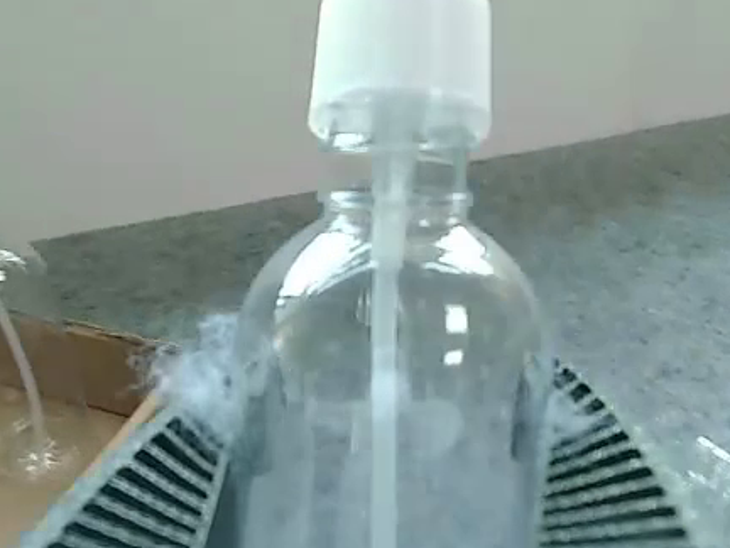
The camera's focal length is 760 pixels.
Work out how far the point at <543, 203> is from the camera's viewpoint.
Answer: 19.0 inches or so.
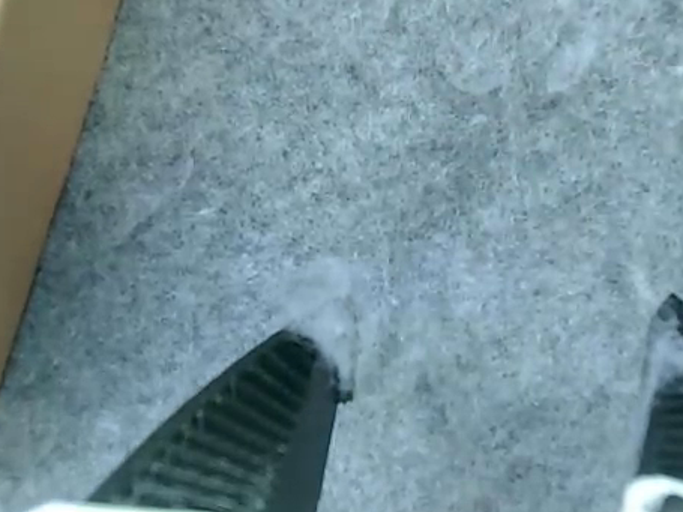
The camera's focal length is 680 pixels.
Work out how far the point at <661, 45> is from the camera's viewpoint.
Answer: 5.2 inches or so.
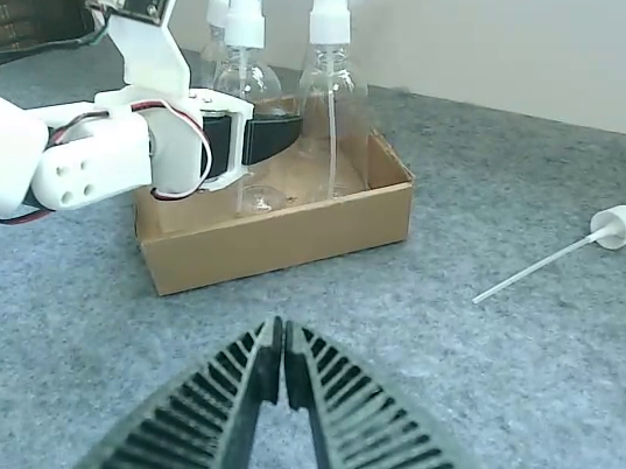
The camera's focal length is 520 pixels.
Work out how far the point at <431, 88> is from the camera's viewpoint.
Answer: 18.9 inches or so.
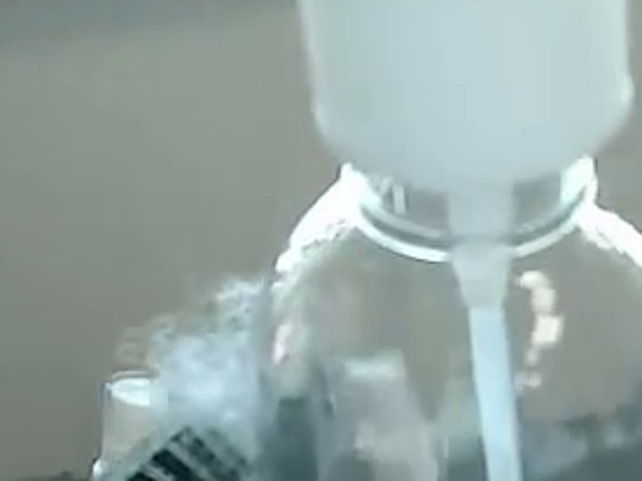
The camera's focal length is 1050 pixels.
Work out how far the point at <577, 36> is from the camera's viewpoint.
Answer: 2.9 inches or so.
